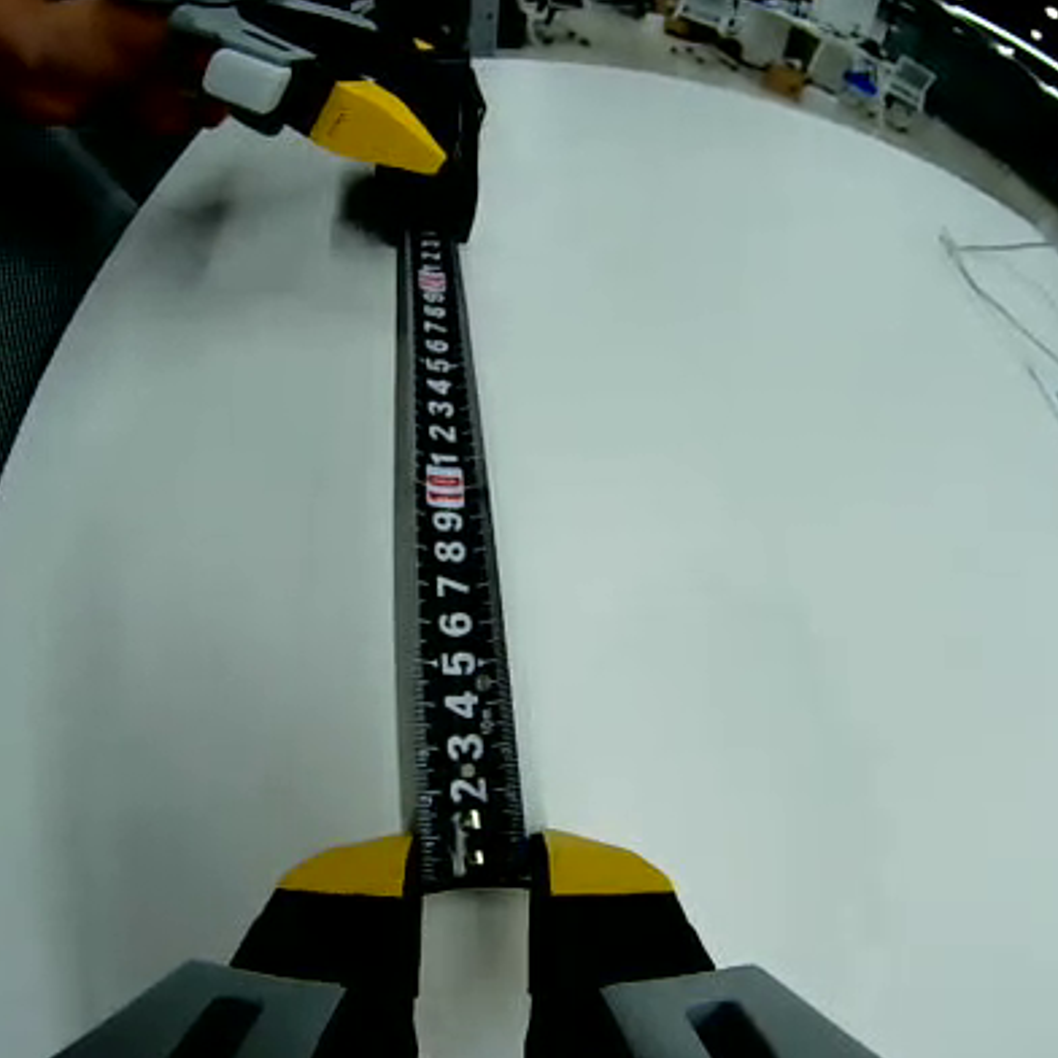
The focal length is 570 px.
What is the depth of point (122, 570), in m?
0.152
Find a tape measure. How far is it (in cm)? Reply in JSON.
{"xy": [473, 838], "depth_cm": 10.4}
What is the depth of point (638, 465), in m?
0.169
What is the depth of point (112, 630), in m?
0.143
